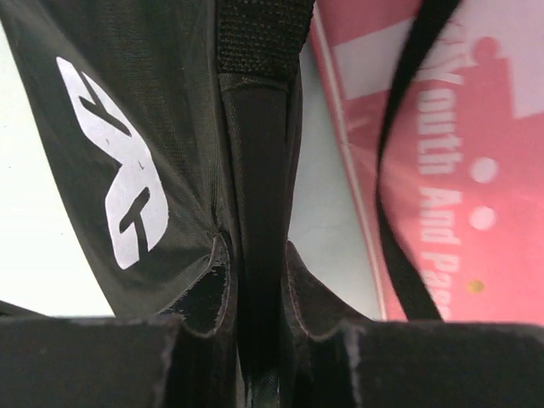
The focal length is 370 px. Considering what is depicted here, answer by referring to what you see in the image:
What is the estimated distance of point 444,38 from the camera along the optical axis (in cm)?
15.8

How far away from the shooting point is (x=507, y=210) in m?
0.178

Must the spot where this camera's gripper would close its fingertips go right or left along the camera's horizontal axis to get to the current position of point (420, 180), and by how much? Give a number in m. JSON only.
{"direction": "right", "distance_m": 0.077}

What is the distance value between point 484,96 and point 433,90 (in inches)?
0.87

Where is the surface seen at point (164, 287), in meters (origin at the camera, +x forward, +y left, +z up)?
(0.271, 0.080, -0.062)

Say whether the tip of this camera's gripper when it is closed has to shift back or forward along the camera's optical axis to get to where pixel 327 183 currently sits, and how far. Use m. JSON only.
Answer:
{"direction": "forward", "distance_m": 0.081}

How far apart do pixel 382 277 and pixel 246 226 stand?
141 millimetres

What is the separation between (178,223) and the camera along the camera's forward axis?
9.62 inches

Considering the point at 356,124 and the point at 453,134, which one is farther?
the point at 356,124

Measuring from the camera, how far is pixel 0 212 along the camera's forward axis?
0.951 ft

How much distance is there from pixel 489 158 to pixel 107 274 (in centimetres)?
27.3

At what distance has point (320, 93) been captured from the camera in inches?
8.34

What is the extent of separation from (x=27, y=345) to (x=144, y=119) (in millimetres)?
211

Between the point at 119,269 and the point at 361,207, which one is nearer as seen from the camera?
the point at 361,207

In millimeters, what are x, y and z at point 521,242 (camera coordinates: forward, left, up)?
(183, -124, -19)

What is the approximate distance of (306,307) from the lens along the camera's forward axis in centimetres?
8.2

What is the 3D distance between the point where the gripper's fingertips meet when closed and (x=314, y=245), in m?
0.104

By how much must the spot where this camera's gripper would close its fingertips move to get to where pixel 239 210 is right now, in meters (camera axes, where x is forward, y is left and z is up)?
(-0.046, 0.005, 0.015)

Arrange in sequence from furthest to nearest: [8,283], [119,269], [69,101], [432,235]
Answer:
[8,283], [119,269], [69,101], [432,235]

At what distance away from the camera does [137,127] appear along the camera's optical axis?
0.751ft

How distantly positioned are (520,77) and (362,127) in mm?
71

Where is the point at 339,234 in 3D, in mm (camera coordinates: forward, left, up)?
(240, -44, -20)

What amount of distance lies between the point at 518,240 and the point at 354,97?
10.9 centimetres

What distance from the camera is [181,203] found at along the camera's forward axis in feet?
0.777

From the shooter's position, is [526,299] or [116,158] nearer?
[526,299]

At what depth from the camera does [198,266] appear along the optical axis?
0.816 feet

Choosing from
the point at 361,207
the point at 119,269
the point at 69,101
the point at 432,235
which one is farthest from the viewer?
the point at 119,269
